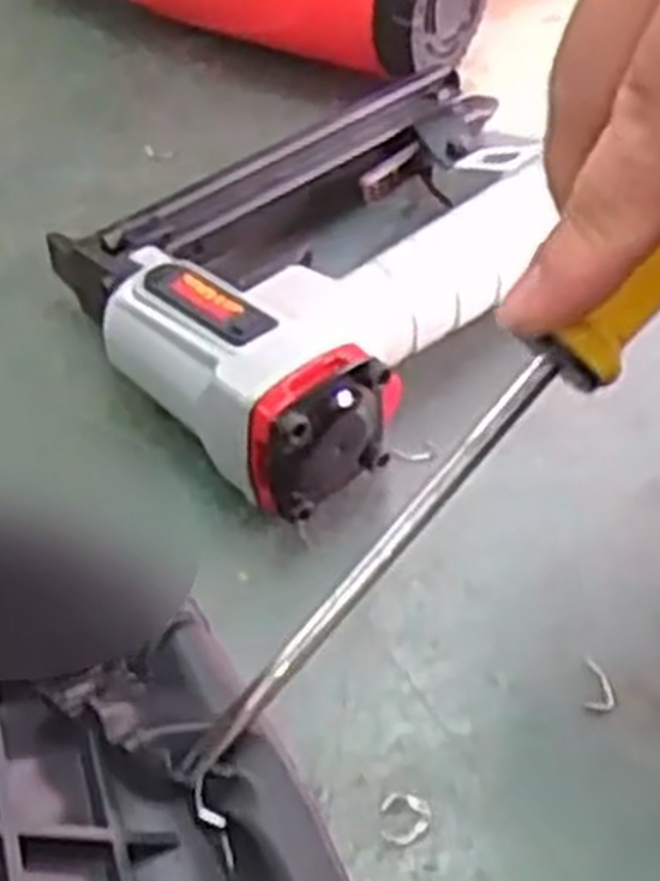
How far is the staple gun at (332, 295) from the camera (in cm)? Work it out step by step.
Endpoints: (110, 365), (544, 175)
Real size: about 15.6 cm
Size in the image = sqrt((544 - 110)^2 + (365 - 175)^2) = 474 px
Focal length: about 1230 px
Distance = focal length * real size / size in the image = 1230 * 15.6 / 474 = 40.5 cm
